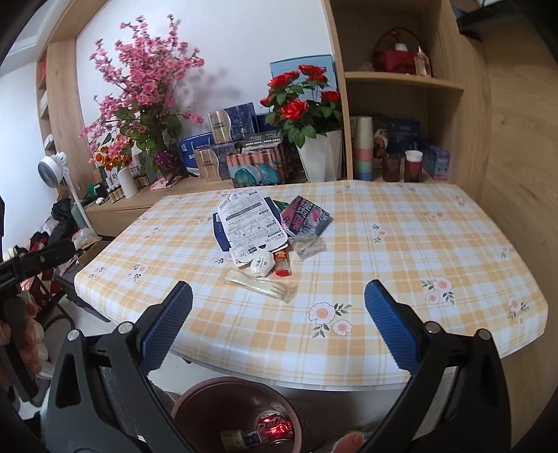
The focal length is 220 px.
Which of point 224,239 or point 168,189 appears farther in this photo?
point 168,189

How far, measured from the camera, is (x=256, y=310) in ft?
1.027

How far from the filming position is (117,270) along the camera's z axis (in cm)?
44.6

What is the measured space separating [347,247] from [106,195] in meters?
1.865

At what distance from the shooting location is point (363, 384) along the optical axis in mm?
194

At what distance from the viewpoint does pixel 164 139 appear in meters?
1.098

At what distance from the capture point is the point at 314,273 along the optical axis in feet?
1.187

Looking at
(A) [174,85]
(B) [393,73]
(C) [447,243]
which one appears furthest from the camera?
(A) [174,85]

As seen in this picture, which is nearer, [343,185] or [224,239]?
[224,239]

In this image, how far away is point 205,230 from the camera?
1.803ft

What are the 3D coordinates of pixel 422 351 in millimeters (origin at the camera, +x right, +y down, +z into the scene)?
(53, 48, 56)

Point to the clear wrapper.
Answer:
(259, 282)

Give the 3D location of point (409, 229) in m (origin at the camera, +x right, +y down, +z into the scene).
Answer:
(0.288, 0.013, 0.413)

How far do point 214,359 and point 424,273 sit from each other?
0.364 meters

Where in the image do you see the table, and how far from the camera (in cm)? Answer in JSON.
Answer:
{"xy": [436, 244], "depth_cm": 35.4}

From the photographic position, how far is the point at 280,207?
49.2 centimetres

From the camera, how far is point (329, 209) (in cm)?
53.4

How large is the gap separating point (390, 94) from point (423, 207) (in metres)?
0.591

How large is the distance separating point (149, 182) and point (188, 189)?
54.9cm
